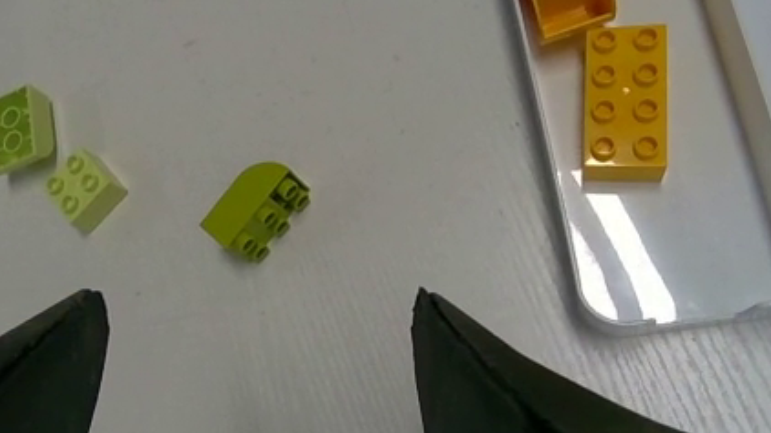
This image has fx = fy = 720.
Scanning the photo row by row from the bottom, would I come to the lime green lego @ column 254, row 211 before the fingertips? no
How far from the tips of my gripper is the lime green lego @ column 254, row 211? 0.184 m
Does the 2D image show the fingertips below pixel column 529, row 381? no
